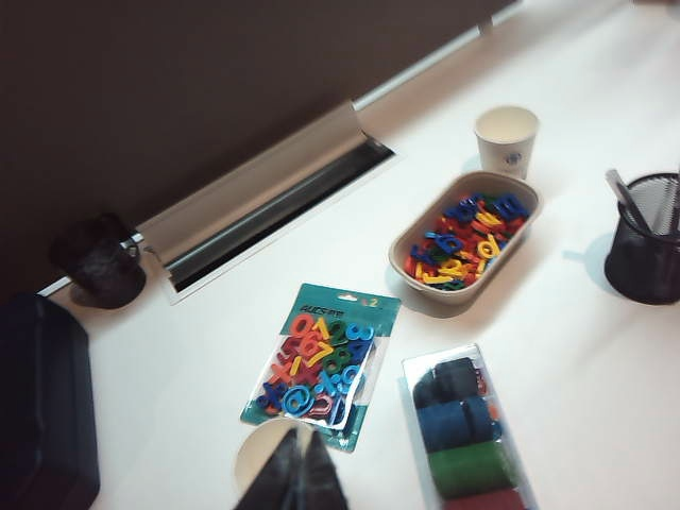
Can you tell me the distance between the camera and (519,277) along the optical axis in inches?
21.32

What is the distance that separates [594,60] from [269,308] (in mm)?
631

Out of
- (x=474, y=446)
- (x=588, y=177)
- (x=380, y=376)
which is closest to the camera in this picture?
(x=474, y=446)

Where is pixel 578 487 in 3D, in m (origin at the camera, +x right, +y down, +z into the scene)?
(0.190, 0.191, 0.401)

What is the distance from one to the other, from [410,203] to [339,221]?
0.100 metres

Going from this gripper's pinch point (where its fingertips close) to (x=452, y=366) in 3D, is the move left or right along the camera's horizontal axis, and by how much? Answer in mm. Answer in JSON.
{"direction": "right", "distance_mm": 105}

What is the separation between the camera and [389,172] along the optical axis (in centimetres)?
70.2

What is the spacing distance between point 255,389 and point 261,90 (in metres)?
0.409

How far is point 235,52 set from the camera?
0.627 meters

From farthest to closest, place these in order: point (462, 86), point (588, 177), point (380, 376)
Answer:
1. point (462, 86)
2. point (588, 177)
3. point (380, 376)

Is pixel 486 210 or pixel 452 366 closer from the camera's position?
pixel 452 366

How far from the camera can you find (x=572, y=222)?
574 millimetres

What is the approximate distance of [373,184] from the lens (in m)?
0.695

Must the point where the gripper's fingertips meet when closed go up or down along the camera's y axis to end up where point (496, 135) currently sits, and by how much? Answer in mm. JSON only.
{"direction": "up", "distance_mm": 188}

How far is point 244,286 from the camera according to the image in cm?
62.7

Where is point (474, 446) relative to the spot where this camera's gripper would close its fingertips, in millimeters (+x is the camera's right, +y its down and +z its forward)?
(115, 123, 314)

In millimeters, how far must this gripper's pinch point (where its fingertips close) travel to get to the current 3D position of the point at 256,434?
338

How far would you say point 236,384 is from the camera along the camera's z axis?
0.538m

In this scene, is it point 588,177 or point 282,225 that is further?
point 282,225

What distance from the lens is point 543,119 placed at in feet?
2.291

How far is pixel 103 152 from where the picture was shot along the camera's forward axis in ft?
1.996

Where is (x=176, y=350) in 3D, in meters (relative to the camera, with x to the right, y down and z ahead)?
(-0.209, 0.114, 0.586)

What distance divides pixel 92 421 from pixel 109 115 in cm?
35.7

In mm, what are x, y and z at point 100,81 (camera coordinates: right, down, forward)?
(-286, -201, 557)

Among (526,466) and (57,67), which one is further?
(57,67)

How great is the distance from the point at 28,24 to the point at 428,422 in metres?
0.551

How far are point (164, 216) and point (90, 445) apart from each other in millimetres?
305
